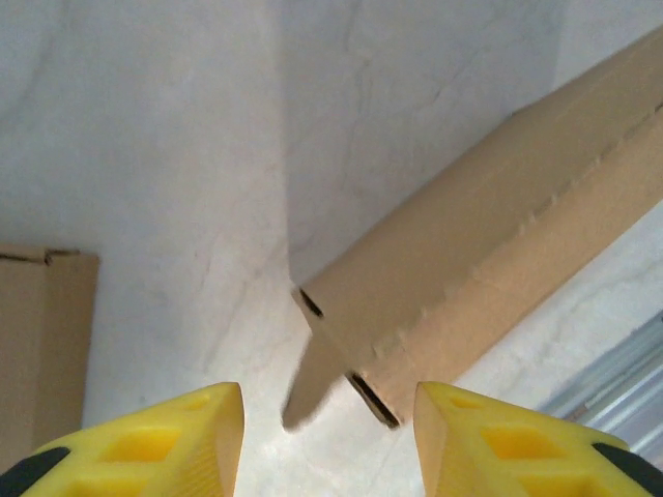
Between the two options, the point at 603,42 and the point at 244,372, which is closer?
the point at 244,372

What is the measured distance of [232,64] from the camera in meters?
0.263

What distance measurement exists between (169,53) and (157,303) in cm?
16.0

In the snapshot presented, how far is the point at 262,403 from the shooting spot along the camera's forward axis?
0.273 m

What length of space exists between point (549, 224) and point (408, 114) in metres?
0.169

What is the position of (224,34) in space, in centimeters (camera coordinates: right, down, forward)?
(-6.6, -13.9, 26.1)

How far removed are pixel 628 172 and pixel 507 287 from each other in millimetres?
61

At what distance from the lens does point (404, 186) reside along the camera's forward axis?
0.928 ft

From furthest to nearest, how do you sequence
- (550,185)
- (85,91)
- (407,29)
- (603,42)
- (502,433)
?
(603,42) > (407,29) > (85,91) > (550,185) > (502,433)

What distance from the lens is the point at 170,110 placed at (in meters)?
0.258

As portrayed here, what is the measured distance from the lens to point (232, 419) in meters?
0.083

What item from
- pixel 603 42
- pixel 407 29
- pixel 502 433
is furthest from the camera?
pixel 603 42

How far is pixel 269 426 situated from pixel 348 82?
239mm

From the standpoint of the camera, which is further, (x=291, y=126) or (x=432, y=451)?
(x=291, y=126)

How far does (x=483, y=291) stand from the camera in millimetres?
134

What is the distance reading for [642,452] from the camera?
0.318 m

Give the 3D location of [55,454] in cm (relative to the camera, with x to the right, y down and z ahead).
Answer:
(-4.2, 3.1, 6.2)

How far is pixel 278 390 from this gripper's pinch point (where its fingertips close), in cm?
19.3

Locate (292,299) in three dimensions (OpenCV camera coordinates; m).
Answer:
(-0.022, 0.033, 0.273)

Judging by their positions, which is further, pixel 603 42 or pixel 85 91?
pixel 603 42

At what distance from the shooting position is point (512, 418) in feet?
0.233

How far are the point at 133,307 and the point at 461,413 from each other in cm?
23.7

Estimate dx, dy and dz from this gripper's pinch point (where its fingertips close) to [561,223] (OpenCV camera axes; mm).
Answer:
(80, -44, 45)

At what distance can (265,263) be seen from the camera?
0.886 feet

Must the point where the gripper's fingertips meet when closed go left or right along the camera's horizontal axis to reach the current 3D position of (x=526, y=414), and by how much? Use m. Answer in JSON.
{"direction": "right", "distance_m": 0.035}

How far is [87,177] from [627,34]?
39.9 centimetres

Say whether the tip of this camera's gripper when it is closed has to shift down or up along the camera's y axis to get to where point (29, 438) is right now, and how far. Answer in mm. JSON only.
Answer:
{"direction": "down", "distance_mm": 64}
